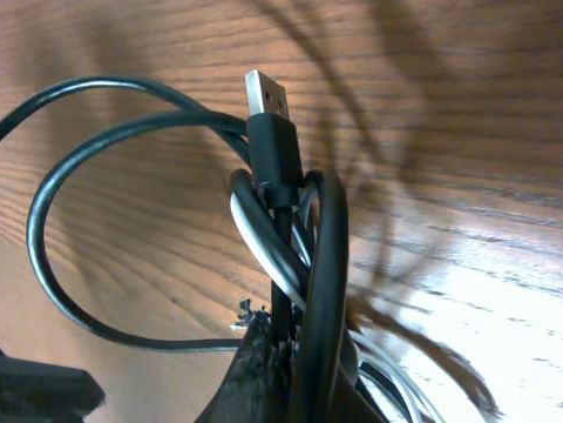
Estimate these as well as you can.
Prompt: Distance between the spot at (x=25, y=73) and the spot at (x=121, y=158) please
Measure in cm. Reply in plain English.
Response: The distance is about 12.9 centimetres.

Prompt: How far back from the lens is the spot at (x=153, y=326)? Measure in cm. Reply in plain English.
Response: That's 24.7 centimetres.

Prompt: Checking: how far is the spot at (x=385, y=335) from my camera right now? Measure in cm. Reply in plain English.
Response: That's 15.1 centimetres.

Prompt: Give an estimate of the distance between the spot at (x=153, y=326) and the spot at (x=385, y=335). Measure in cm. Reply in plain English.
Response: Around 15.9 centimetres, point to point.

